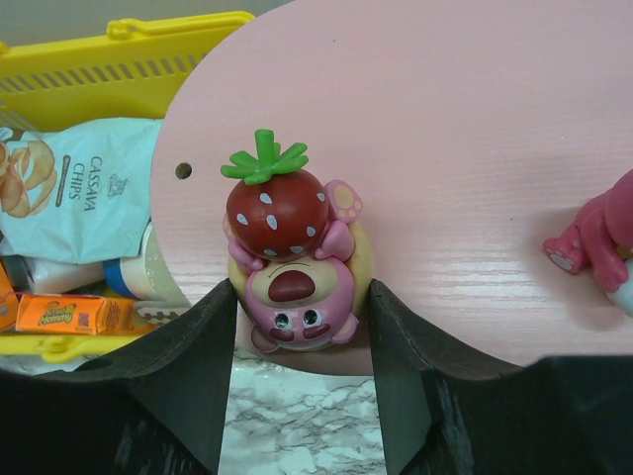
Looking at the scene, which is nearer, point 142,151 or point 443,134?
point 443,134

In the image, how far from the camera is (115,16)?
40.7cm

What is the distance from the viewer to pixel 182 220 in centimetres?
17.2

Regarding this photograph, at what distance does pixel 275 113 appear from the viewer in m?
0.179

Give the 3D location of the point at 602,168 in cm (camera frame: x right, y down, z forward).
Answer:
(11.1, -2.8, 15.0)

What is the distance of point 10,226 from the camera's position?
435 mm

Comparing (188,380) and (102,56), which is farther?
(102,56)

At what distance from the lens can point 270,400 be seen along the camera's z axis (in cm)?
48.7

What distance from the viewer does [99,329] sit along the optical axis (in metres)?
0.395

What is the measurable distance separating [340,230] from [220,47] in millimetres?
130

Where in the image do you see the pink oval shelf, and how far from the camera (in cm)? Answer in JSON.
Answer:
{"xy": [445, 148], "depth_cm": 16.2}

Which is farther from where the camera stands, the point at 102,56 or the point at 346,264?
the point at 102,56

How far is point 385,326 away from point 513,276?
0.066 m

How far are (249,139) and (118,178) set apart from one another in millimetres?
357

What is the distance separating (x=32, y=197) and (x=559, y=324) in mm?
518

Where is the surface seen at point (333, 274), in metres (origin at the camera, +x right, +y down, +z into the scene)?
(0.005, 0.011, 0.125)

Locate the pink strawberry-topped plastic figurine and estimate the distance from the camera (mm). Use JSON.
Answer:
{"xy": [292, 252], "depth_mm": 118}

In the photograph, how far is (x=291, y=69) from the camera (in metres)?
0.184

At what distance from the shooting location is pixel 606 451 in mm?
32
